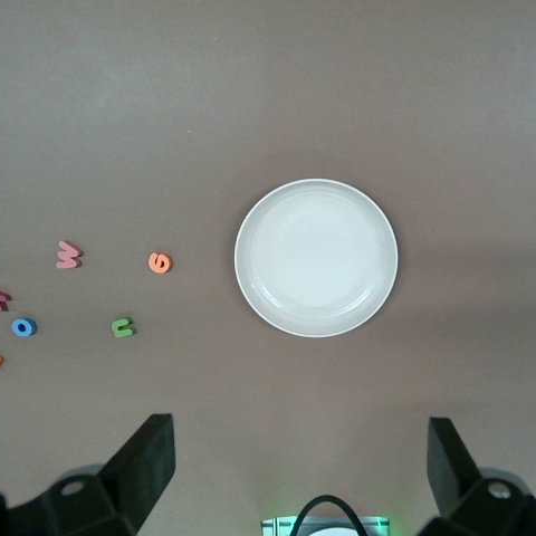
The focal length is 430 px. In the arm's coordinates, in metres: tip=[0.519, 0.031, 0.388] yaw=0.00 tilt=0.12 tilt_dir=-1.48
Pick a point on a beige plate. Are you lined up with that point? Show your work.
Beige plate: pixel (316, 256)
Where the gripper would land: (317, 243)
Offset right in the picture ≈ -0.002 m
Offset up in the picture ≈ -0.016 m
Picture right, in the arm's axes = (cos(yaw), sin(yaw)) = (cos(0.00), sin(0.00)) = (1.000, 0.000)
Picture up, in the arm's axes = (-sin(yaw), cos(yaw)) = (0.000, 1.000)
Move = offset right * picture right + offset up * picture up = -0.002 * (1.000, 0.000) + (-0.016) * (0.000, 1.000) = (-0.002, -0.016) m
Target = tip + move = (0.519, 0.031) + (-0.002, -0.016) = (0.517, 0.015) m
Length of the move = sqrt((-0.002)^2 + (-0.016)^2) = 0.016 m
Lined up (within 0.02 m)? 0.016 < 0.02, so yes
